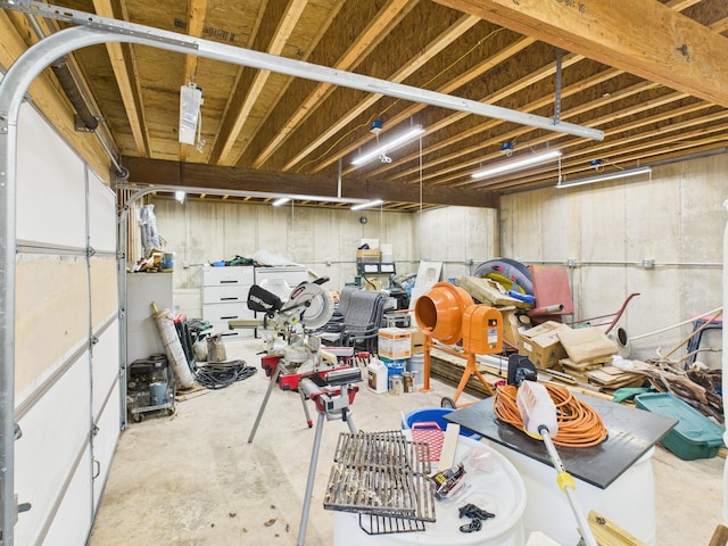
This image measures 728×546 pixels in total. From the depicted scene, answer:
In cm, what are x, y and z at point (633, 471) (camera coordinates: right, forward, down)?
(105, 139, 77)

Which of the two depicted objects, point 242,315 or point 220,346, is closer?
point 220,346

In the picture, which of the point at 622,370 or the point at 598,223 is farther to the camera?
the point at 598,223

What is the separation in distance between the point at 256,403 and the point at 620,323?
5.35 meters

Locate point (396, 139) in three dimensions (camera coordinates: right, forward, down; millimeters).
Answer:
(325, 3588, -1342)

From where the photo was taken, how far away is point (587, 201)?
19.1ft

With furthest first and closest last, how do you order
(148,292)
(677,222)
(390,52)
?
1. (677,222)
2. (148,292)
3. (390,52)

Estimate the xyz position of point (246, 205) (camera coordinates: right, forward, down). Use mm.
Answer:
(-2712, 8234, -1559)

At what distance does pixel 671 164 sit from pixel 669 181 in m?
0.22

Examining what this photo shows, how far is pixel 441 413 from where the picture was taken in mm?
2102

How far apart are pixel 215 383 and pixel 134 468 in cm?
184

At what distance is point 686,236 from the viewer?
4.67m

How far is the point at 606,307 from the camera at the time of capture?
5617 mm

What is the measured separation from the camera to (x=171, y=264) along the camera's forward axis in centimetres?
407

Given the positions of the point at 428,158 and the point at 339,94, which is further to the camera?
the point at 428,158

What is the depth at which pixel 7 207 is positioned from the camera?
3.09 feet

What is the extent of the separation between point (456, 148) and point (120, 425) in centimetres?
467

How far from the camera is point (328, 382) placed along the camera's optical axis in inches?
88.3

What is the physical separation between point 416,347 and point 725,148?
436 cm

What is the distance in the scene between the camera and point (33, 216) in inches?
51.8

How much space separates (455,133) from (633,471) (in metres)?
3.44

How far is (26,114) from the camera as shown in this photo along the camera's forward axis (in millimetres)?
1233

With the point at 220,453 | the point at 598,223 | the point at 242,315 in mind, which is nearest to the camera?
the point at 220,453
